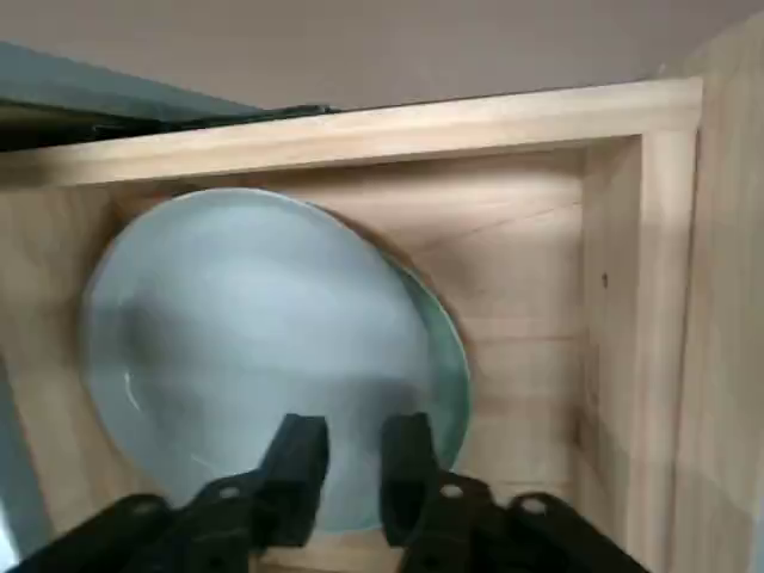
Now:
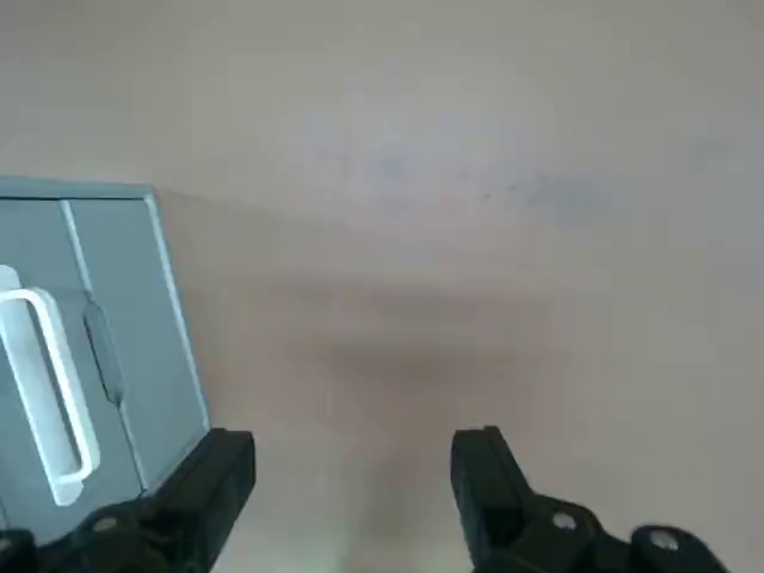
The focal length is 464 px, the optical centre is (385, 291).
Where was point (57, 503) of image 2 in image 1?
out of view
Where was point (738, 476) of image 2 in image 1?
out of view
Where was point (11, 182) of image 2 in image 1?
[147, 91]
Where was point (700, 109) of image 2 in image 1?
out of view
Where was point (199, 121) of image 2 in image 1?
[400, 26]
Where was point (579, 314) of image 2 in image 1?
out of view
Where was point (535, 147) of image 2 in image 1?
out of view
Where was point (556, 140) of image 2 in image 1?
out of view
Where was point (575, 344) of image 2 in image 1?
out of view
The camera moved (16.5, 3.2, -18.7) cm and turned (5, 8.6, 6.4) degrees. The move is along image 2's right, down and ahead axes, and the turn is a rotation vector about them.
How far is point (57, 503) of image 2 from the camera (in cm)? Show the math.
Same point in image 1: out of view, so can't triangulate
Estimated depth: about 37.8 cm
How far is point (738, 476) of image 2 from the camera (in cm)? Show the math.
Same point in image 1: out of view, so can't triangulate
Estimated depth: about 65.2 cm
